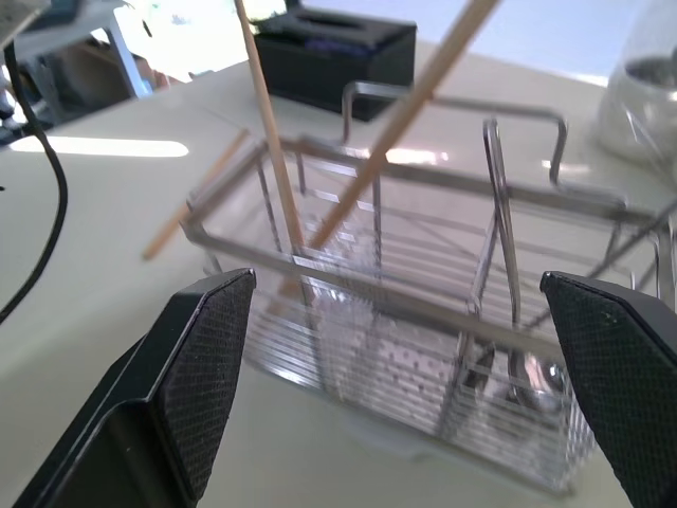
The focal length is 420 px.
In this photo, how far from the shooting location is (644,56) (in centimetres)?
40.3

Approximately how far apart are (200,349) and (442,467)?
8.92 inches

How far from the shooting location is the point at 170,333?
2.64 inches

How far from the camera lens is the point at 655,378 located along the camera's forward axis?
65 mm

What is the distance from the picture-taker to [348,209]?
23.0 centimetres

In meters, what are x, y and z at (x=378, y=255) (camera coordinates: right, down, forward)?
(0.038, 0.001, 0.353)

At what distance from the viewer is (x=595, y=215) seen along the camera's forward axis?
197 millimetres

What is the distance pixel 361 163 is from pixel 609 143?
35.8 centimetres

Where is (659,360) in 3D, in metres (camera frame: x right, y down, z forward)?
(0.051, 0.016, 0.064)

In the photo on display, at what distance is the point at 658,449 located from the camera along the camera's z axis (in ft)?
0.211

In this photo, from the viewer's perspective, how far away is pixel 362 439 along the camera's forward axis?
26.3 centimetres

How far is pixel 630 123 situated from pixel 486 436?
1.168ft

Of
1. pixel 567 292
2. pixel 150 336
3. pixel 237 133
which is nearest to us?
pixel 150 336

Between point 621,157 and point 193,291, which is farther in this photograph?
point 621,157

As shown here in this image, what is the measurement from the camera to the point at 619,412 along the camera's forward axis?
7.2 centimetres

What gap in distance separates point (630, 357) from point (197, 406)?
73 mm

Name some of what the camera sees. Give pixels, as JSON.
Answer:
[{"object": "metal spoon", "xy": [512, 271]}]

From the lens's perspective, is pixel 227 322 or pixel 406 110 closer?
pixel 227 322
